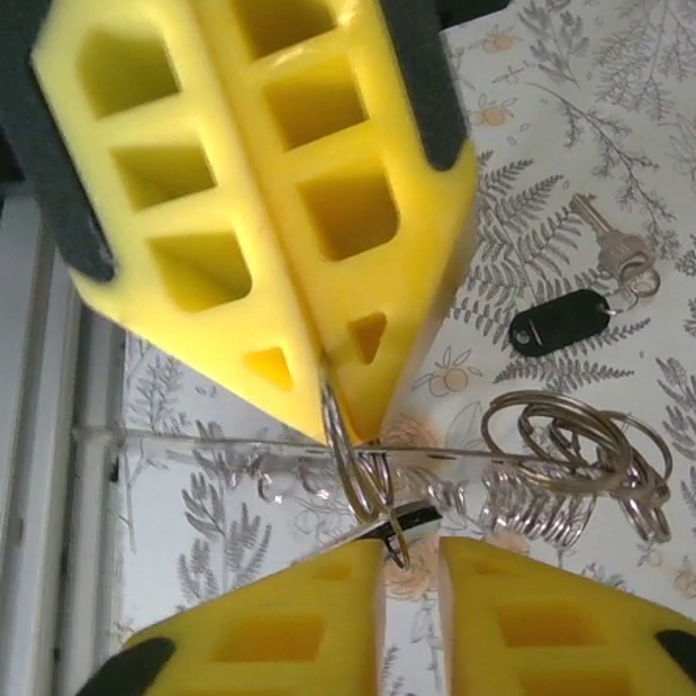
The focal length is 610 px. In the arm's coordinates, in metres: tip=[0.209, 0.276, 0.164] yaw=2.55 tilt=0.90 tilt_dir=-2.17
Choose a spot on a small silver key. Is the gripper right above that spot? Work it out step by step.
Small silver key: at (607, 252)
Going straight down, the gripper lands at: (407, 609)
Error right in the image: about 0.099 m
Error up in the image: about 0.156 m
Image right, in the arm's axes = (cos(yaw), sin(yaw)) = (cos(2.55), sin(2.55)) = (-0.830, 0.558)
Image up, in the arm's axes = (-sin(yaw), cos(yaw)) = (-0.558, -0.830)
Move = error right * image right + error up * image up = 0.099 * (-0.830, 0.558) + 0.156 * (-0.558, -0.830) = (-0.169, -0.074) m
Target = tip + move = (0.209, 0.276) + (-0.169, -0.074) = (0.040, 0.202) m
Distance to move = sqrt((-0.169)^2 + (-0.074)^2) = 0.184 m
Lined up (within 0.02 m)? 0.184 >= 0.02, so no
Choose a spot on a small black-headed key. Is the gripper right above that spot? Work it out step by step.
Small black-headed key: at (556, 326)
Going straight down, the gripper lands at: (407, 609)
Error right in the image: about 0.068 m
Error up in the image: about 0.114 m
Image right, in the arm's axes = (cos(yaw), sin(yaw)) = (cos(2.55), sin(2.55)) = (-0.830, 0.558)
Image up, in the arm's axes = (-sin(yaw), cos(yaw)) = (-0.558, -0.830)
Move = error right * image right + error up * image up = 0.068 * (-0.830, 0.558) + 0.114 * (-0.558, -0.830) = (-0.120, -0.057) m
Target = tip + move = (0.209, 0.276) + (-0.120, -0.057) = (0.089, 0.219) m
Distance to move = sqrt((-0.120)^2 + (-0.057)^2) = 0.133 m
Lined up (within 0.02 m)? 0.133 >= 0.02, so no
